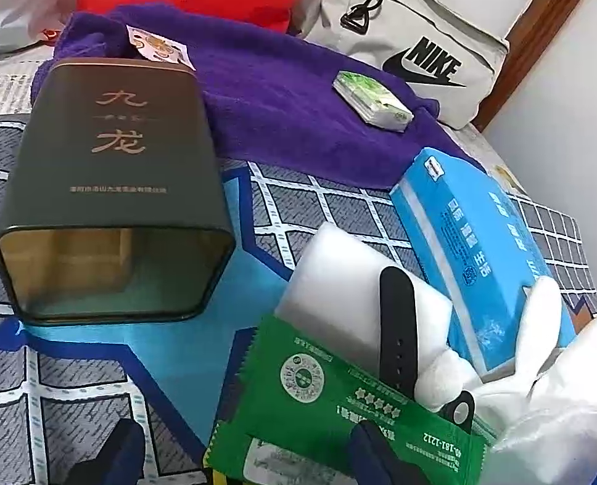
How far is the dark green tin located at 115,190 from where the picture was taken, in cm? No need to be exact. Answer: 11
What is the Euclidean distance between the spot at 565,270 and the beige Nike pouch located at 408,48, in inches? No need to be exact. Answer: 13
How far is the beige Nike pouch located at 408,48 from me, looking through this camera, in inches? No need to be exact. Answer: 16
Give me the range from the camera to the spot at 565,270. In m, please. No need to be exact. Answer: 0.41
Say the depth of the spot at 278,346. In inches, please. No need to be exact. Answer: 5
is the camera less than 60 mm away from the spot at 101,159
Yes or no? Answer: no
